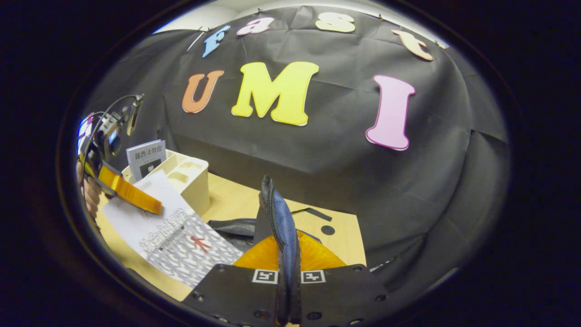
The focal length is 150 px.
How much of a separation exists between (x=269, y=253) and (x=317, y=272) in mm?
43

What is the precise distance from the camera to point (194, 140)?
71.2 centimetres

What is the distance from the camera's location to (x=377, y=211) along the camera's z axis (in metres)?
0.54

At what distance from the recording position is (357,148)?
0.47 meters

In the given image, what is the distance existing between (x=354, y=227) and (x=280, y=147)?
0.49 meters

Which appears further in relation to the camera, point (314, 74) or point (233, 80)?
point (233, 80)

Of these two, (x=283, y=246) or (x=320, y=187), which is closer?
(x=283, y=246)

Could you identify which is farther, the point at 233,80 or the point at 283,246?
the point at 233,80

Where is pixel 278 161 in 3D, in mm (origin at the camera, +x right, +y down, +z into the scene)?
(-37, -72, 597)

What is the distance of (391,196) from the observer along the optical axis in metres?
0.49

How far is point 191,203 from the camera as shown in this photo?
382 millimetres

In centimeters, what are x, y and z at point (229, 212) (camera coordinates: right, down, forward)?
(-21.9, 15.3, 52.3)

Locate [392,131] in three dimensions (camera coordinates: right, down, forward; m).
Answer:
(0.352, -0.174, 0.389)

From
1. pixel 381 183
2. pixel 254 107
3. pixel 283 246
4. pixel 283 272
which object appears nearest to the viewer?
pixel 283 272

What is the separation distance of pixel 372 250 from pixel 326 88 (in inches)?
33.87

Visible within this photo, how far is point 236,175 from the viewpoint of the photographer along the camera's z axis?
27.99 inches

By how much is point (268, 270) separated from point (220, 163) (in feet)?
2.44

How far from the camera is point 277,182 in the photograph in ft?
2.12

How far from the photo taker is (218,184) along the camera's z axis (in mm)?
697

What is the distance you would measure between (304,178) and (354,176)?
0.20 meters

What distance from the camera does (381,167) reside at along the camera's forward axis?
464mm

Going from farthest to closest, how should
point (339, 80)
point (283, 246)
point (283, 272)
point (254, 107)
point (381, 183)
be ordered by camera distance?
point (254, 107)
point (381, 183)
point (339, 80)
point (283, 246)
point (283, 272)

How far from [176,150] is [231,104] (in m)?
0.59
